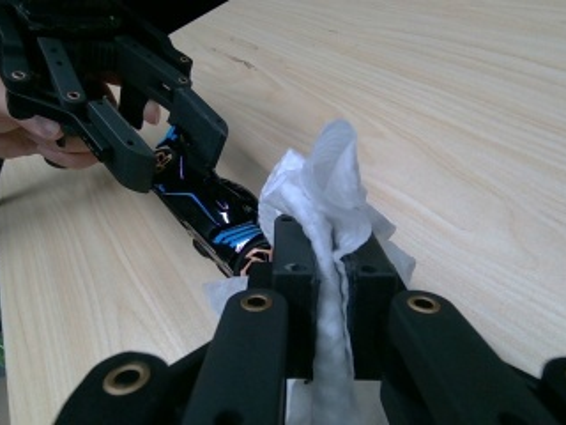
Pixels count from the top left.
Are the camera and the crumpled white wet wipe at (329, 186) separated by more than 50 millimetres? yes
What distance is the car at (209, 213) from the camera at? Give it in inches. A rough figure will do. 7 inches from the camera.
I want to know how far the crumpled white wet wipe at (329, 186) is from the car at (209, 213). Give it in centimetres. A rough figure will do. approx 10 centimetres
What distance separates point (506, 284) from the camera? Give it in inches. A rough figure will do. The camera is 6 inches from point (506, 284).
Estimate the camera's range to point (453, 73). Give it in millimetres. Roughly 269 millimetres.
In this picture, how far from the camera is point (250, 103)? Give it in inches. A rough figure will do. 13 inches from the camera.
